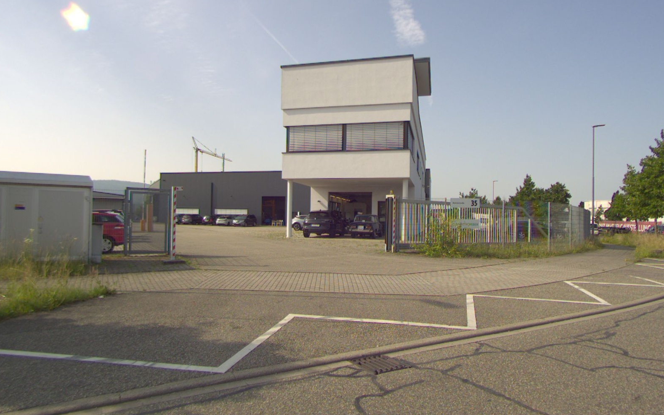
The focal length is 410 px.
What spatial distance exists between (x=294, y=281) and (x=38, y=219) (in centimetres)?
659

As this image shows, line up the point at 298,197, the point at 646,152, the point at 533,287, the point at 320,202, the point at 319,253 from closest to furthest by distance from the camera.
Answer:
the point at 533,287
the point at 319,253
the point at 646,152
the point at 320,202
the point at 298,197

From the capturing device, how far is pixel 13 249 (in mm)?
9657

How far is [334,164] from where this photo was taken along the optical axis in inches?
951

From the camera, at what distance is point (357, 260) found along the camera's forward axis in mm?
12551

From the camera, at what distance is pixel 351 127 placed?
24.1m

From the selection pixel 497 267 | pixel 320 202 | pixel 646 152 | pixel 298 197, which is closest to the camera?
pixel 497 267

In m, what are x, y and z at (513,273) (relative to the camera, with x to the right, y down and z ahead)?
(4.57, 1.60, 10.57)

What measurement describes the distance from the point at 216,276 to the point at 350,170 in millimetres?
15593

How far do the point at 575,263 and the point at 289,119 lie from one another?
16.9 metres

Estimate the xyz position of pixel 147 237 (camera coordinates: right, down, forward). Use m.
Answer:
(-6.17, 0.96, 13.64)

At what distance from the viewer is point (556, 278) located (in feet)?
32.6

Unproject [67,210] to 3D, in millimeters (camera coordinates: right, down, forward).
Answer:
(-6661, 74, 10261)

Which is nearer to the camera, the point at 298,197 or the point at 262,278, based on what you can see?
the point at 262,278

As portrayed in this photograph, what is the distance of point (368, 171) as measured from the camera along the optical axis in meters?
23.7

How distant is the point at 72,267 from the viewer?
367 inches

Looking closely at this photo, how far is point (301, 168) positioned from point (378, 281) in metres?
16.4

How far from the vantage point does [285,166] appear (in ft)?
81.5

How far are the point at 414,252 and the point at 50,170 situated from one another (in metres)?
11.5

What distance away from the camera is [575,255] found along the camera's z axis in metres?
15.8

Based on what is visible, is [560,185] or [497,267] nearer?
[497,267]

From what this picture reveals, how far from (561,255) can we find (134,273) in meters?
14.4
